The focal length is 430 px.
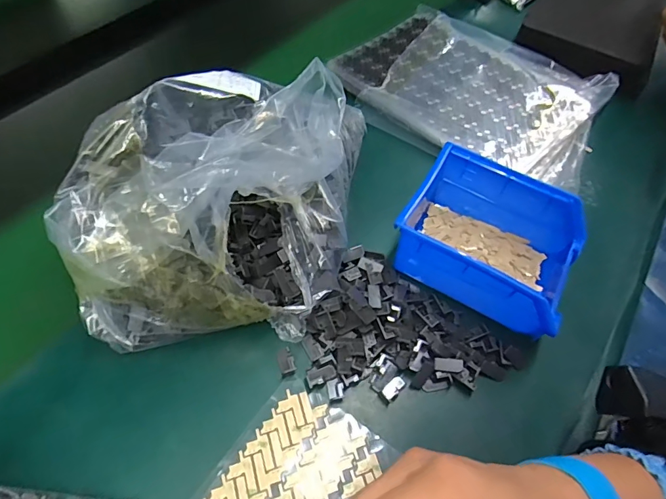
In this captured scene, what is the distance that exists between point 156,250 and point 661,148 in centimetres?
55.1

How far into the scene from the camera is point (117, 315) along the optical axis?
30.2 centimetres

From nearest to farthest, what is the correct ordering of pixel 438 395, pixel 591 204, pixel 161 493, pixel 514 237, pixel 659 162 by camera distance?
pixel 161 493, pixel 438 395, pixel 514 237, pixel 591 204, pixel 659 162

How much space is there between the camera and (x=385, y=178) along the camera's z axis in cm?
44.1

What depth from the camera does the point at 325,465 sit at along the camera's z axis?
28.8 centimetres

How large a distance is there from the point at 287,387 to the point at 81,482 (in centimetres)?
13.8

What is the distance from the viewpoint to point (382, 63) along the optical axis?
1.687 ft

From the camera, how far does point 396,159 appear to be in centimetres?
44.8

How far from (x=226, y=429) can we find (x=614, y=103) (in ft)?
1.81

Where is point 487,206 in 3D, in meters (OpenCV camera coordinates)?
(0.141, -0.039, 0.389)

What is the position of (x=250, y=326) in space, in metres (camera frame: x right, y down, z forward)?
(-0.064, 0.061, 0.340)

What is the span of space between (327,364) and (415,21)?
18.65 inches

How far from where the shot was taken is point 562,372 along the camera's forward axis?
33.4cm

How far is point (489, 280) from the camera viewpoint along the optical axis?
1.003ft

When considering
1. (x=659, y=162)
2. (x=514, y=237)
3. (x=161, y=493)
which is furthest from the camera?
(x=659, y=162)

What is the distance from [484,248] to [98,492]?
0.34 metres

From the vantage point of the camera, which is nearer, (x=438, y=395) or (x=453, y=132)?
(x=438, y=395)

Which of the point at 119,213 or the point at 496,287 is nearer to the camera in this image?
the point at 119,213

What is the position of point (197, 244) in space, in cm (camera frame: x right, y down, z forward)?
(-8.4, -0.3, 26.9)

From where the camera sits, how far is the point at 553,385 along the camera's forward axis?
329 millimetres

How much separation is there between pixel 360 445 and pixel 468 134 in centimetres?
32.8

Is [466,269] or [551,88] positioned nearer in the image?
[466,269]

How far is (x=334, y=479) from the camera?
0.931 ft
